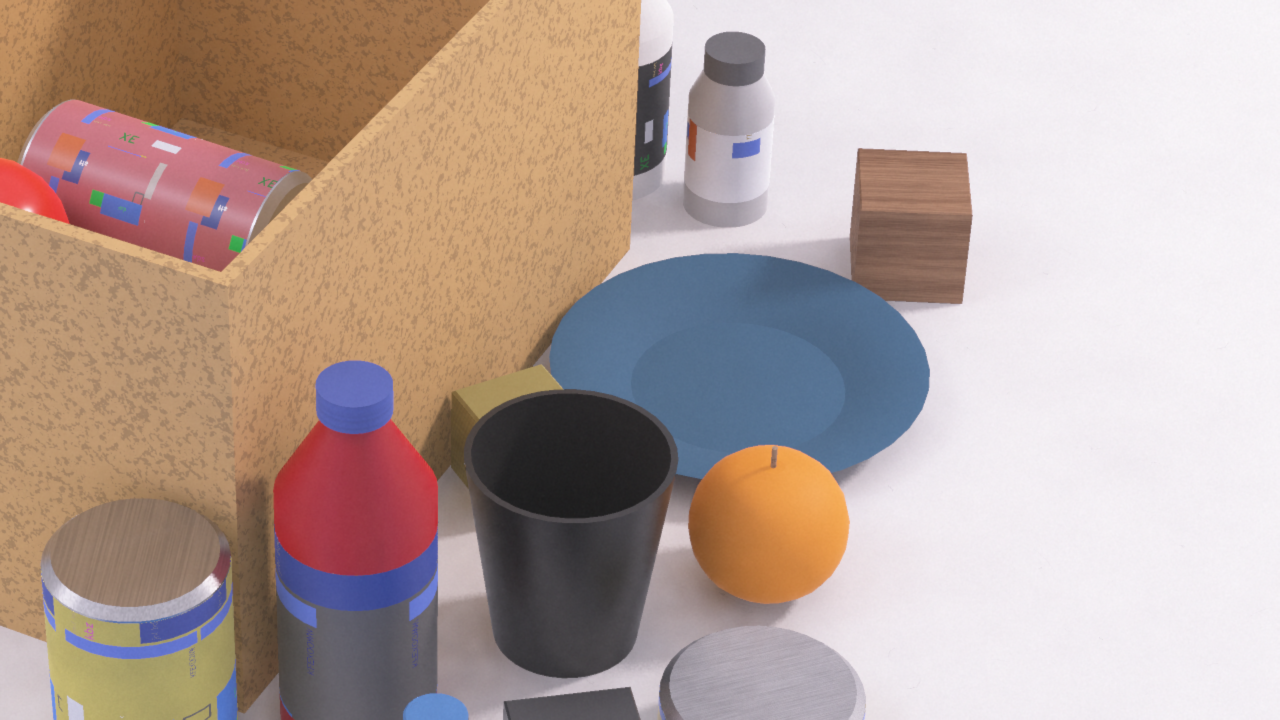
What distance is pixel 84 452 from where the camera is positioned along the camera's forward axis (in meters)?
1.411

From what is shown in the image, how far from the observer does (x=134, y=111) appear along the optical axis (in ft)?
5.770

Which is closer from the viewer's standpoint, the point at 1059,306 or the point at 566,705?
the point at 566,705

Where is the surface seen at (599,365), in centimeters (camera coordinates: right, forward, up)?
(-1.9, 164.0, -0.3)

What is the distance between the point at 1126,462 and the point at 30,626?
1.658ft

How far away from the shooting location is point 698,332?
1675 mm

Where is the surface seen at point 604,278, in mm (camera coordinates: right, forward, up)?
(-17, 1713, 40)

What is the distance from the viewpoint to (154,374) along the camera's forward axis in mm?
1368

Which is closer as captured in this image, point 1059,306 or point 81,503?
point 81,503

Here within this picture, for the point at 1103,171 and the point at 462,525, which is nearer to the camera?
the point at 462,525

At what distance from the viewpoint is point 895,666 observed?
4.908 feet

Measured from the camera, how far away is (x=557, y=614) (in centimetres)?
145.3

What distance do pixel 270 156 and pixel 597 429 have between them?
0.366m

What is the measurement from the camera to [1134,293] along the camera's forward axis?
1722mm

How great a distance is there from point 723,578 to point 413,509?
184 mm

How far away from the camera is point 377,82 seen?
173.8 centimetres

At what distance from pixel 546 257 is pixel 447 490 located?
0.415 feet
